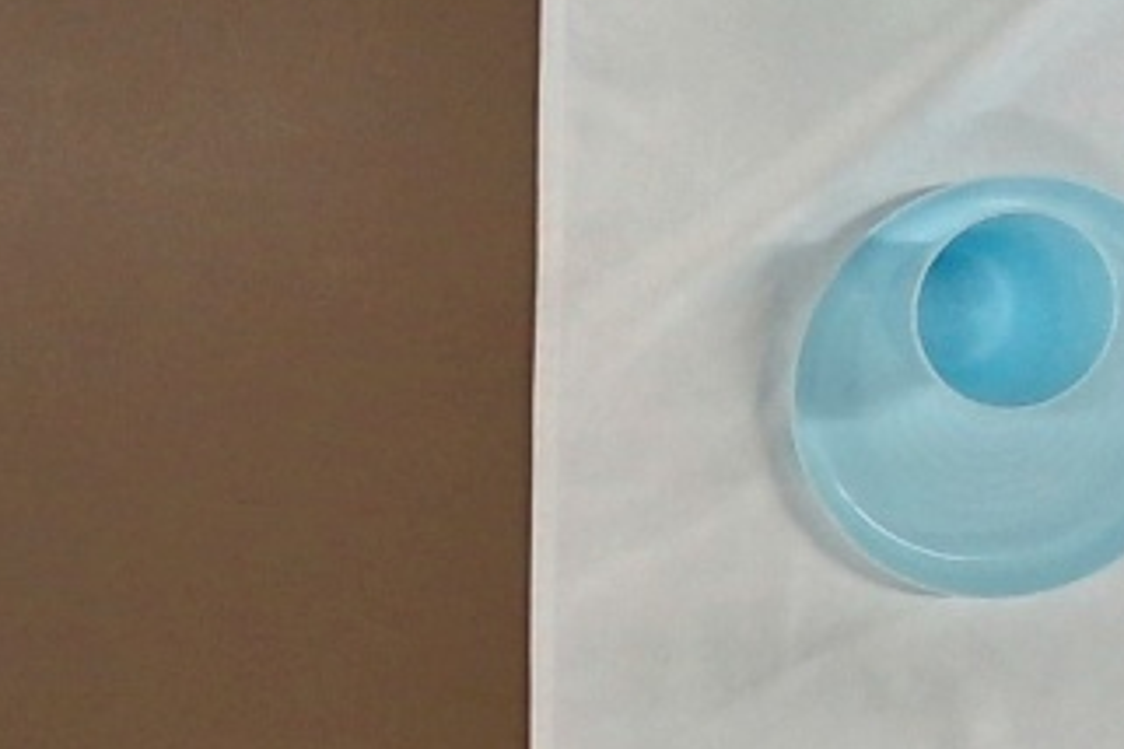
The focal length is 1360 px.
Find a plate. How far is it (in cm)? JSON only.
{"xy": [1020, 498], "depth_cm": 60.6}
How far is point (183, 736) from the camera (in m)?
0.65
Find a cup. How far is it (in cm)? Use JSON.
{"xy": [1013, 316], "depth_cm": 58.0}
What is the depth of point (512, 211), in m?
0.60
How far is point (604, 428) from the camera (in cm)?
61.4
